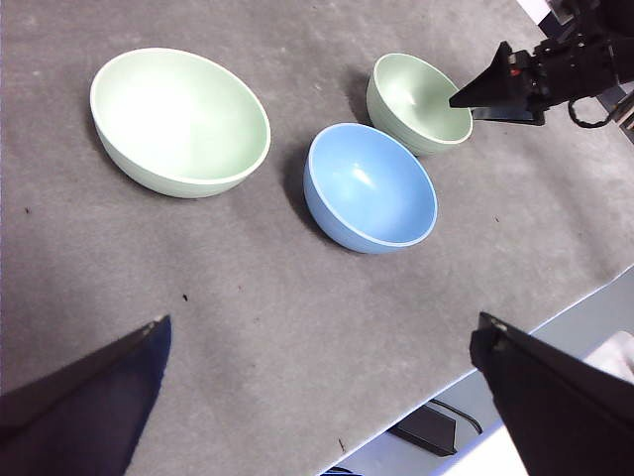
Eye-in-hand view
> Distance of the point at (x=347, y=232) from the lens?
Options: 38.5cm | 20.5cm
38.5cm
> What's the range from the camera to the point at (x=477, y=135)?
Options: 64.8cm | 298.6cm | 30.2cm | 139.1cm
64.8cm
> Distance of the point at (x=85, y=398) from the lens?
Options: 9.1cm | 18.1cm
9.1cm
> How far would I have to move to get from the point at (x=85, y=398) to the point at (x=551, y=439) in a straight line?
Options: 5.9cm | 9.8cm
9.8cm
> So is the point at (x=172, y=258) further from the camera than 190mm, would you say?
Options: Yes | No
Yes
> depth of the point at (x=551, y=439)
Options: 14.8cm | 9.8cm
9.8cm
